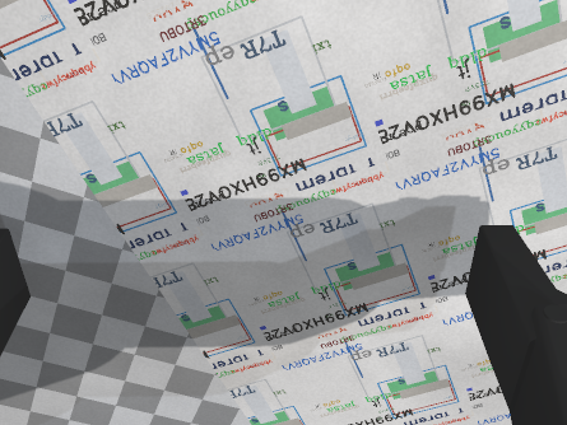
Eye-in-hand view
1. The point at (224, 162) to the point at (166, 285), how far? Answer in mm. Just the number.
44
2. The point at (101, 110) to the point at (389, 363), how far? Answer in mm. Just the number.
114
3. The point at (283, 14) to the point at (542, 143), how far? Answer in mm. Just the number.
70
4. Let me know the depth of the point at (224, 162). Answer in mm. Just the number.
152
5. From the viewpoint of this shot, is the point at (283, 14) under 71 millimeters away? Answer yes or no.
No.
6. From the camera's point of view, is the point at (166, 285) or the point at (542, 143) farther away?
point at (166, 285)
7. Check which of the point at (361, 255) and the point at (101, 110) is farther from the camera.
point at (361, 255)
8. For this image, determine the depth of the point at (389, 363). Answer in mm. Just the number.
192
